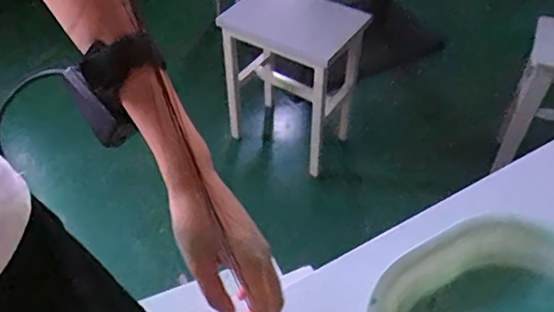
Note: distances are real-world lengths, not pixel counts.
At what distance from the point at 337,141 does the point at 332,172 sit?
9.4 cm

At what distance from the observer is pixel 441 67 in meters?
1.60

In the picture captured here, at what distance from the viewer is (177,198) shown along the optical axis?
0.39 metres

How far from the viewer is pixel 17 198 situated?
0.42m

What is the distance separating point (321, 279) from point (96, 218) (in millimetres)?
483

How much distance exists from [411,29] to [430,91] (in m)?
0.26

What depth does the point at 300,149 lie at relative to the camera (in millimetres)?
1665

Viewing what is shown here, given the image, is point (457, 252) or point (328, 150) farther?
point (328, 150)

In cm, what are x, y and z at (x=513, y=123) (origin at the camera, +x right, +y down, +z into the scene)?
(60.1, -8.3, 139.6)

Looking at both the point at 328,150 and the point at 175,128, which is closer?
the point at 175,128

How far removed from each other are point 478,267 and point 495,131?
3.448 ft

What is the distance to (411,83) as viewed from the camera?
65.75 inches

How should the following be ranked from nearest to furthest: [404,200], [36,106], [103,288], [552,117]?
[103,288] < [36,106] < [552,117] < [404,200]

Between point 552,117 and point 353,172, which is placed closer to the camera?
point 552,117

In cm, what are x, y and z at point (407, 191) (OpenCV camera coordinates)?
(38.0, 10.3, 160.0)

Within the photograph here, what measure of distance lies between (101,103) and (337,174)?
4.225 ft

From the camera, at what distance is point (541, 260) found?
19.41 inches

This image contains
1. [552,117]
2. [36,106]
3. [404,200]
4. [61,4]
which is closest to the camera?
[61,4]

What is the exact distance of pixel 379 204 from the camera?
161.1 cm

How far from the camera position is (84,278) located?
0.53 m

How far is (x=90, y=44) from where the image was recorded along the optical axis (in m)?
0.39

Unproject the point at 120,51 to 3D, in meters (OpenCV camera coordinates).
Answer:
(-0.112, -0.075, 0.387)

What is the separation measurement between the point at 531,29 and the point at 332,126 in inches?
23.71
